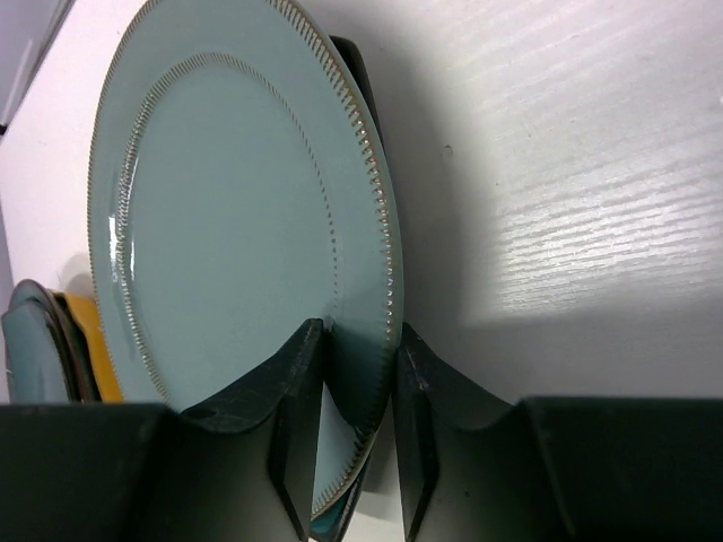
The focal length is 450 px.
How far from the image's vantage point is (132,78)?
0.209 m

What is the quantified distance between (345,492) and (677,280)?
117 millimetres

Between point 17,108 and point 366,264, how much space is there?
0.541 meters

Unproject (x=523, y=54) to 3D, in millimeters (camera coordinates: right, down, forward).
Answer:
(44, -57, 118)

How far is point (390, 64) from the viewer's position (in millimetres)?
147

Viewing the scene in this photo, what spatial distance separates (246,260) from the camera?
182mm

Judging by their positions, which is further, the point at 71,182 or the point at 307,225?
the point at 71,182

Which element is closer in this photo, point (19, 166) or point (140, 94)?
point (140, 94)

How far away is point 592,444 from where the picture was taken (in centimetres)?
3.2

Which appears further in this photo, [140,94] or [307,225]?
[140,94]

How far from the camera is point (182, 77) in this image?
7.42 inches

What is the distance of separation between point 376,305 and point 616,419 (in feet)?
0.305

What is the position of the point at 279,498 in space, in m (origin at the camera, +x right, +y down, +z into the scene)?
(-0.012, 0.036, 0.069)

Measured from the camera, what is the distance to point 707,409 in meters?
0.033

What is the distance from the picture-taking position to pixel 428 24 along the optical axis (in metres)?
0.136

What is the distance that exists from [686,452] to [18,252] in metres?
0.638

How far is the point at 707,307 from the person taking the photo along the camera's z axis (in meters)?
0.096
